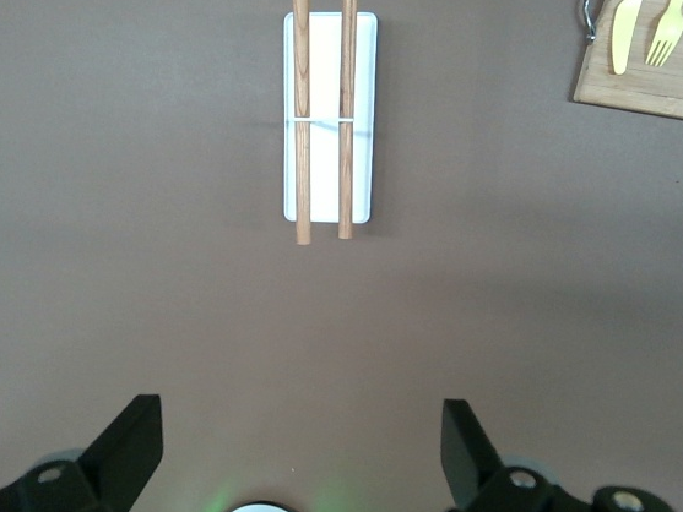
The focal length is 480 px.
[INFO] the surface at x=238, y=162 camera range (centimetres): 58
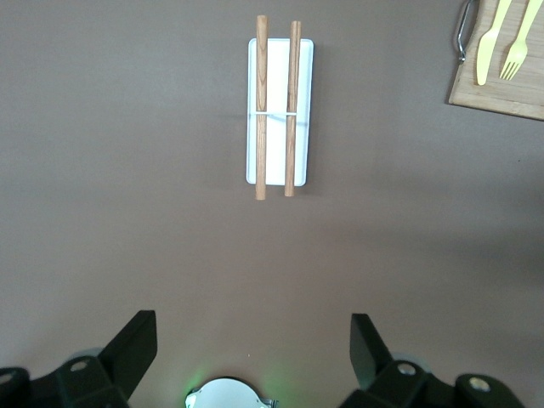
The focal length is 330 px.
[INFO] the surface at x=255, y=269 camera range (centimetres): 64
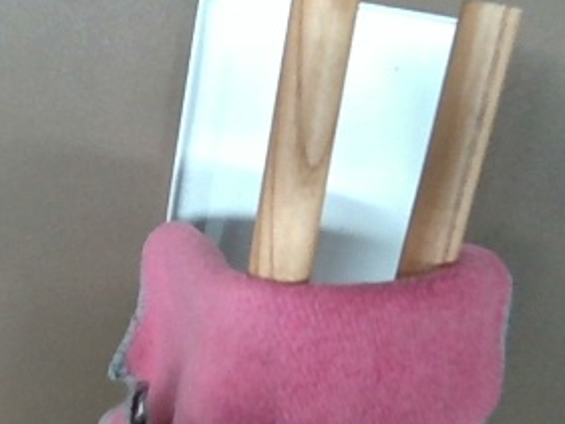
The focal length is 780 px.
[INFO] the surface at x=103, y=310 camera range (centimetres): 32
